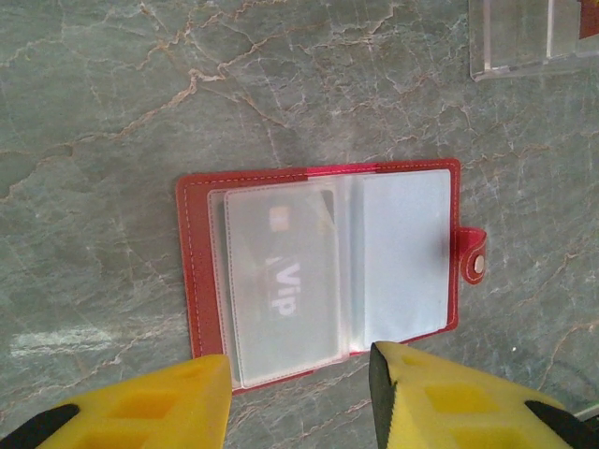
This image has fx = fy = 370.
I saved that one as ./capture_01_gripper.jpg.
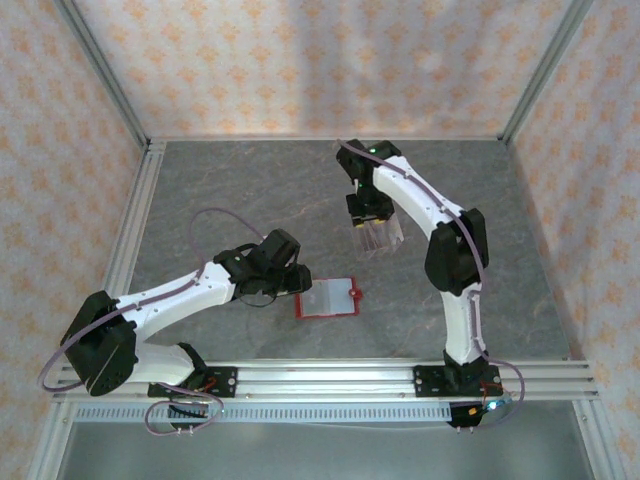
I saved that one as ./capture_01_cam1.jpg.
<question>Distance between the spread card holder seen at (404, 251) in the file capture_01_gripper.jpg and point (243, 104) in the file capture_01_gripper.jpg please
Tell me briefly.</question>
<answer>About 11.2 cm.</answer>
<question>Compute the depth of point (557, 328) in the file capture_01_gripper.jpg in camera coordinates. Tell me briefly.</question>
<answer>Close to 28.7 cm.</answer>
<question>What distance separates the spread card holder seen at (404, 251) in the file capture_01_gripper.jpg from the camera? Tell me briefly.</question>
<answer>19.8 cm.</answer>
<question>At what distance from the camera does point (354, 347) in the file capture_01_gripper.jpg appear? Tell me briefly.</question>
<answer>19.4 cm from the camera.</answer>
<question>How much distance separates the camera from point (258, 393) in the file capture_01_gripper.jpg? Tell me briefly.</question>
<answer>About 18.5 cm.</answer>
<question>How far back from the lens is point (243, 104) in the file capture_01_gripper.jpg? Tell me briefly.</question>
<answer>It's about 15.9 cm away.</answer>
